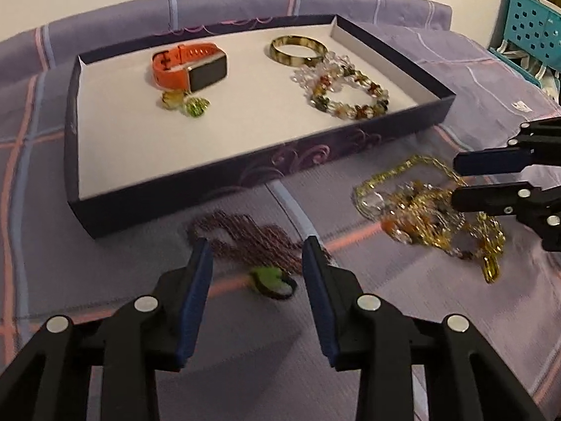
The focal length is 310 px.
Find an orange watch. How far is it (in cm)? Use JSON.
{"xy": [194, 66], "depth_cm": 22.7}
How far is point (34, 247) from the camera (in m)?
0.14
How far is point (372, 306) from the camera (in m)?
0.07
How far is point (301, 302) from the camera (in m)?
0.13
